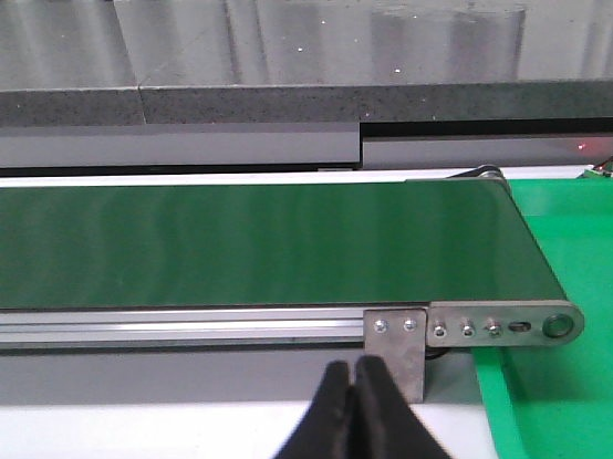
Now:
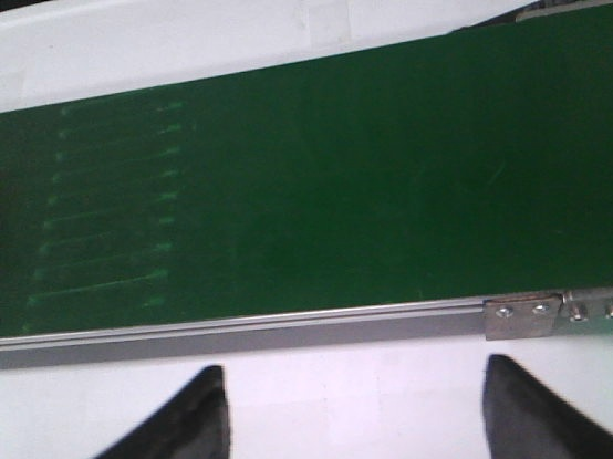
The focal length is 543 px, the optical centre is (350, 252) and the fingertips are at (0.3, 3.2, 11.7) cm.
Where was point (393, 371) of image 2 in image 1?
[272, 422]
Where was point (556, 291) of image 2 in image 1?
[421, 303]
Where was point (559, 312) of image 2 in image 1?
[425, 331]
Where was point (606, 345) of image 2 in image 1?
[473, 411]
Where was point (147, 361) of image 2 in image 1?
[20, 406]
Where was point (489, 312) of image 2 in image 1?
[368, 325]
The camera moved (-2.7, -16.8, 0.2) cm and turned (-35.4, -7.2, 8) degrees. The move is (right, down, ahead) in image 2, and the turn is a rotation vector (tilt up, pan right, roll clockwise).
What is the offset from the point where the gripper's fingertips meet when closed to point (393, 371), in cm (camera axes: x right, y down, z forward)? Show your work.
Match in image 1: (272, 422)
Lens distortion: small
With the camera's turn undone = (272, 422) rotated by (35.4, 7.2, -8) degrees = (343, 80)
Disparity in y = 80 − 371 = -291 px
Pixels from centre = 80 − 252 = -172 px
Depth = (focal length × move down − pixels from centre × move ahead) / disparity = (543 × (-16.8) − (-172) × 0.2) / (-291) = (-9122.4 − (-34.4)) / (-291) = -9088 / (-291) = 31.2 cm
Right of the camera = (x − centre x) × depth / focal length = (393 − 350) × 31.2 / 543 = 2.5 cm
Down from the camera = (y − centre y) × depth / focal length = (371 − 252) × 31.2 / 543 = 6.8 cm
Offset = (right, down, depth) − fingertips = (2.5, 6.8, 31.2) − (0.3, 3.2, 11.7) = (2.2, 3.6, 19.5) cm
Would the fingertips close on that exact spot? no
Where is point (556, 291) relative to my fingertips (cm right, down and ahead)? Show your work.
Match in image 1: (421, 303)
Lens distortion: small
With the camera's turn undone = (421, 303) rotated by (35.4, 7.2, -8) degrees = (492, -84)
Disparity in y = -84 − 291 = -375 px
Pixels from centre = -84 − 252 = -336 px
Depth = (focal length × move down − pixels from centre × move ahead) / disparity = (543 × (-16.8) − (-336) × 0.2) / (-375) = (-9122.4 − (-67.2)) / (-375) = -9055.2 / (-375) = 24.1 cm
Right of the camera = (x − centre x) × depth / focal length = (556 − 350) × 24.1 / 543 = 9.1 cm
Down from the camera = (y − centre y) × depth / focal length = (291 − 252) × 24.1 / 543 = 1.7 cm
Offset = (right, down, depth) − fingertips = (9.1, 1.7, 24.1) − (0.3, 3.2, 11.7) = (8.8, -1.5, 12.4) cm
Would the fingertips close on that exact spot? no
